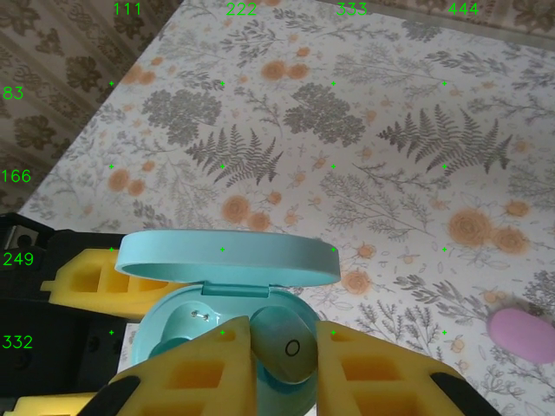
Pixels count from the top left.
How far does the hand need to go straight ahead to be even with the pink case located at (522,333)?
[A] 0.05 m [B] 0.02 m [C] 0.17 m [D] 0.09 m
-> C
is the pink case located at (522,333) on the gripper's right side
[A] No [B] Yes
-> B
